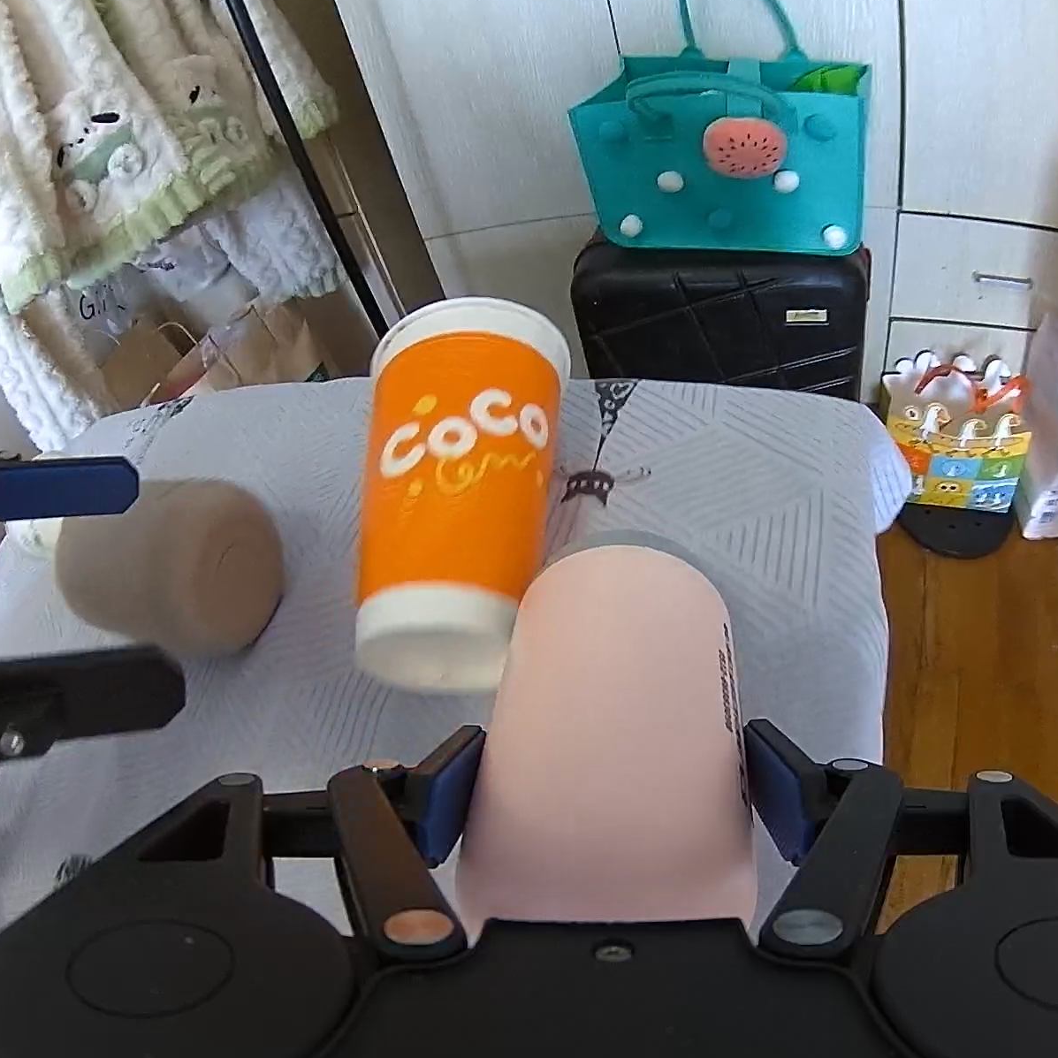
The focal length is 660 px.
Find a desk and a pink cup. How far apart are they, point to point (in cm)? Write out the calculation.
Desk: pixel (780, 467), depth ~ 26.8 cm
Pink cup: pixel (617, 725), depth ~ 11.8 cm
Offset across the image ~ 10.4 cm
Depth offset = 26.8 - 11.8 = 15.0 cm
Straight-line distance = sqrt(offset across the image**2 + depth offset**2) = sqrt(10.4**2 + 15.0**2) = 18.3 cm
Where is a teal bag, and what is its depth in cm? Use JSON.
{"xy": [717, 157], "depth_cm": 52.5}
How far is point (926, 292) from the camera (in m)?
0.827
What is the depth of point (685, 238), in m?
0.656
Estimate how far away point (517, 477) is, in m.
0.218
